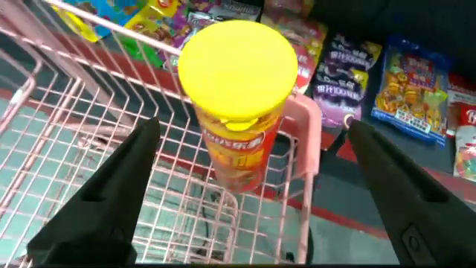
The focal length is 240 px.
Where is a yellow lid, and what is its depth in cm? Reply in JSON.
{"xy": [239, 60], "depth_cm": 14.0}
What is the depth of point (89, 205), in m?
0.077
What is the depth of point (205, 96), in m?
0.132
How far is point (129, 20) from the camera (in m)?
0.492
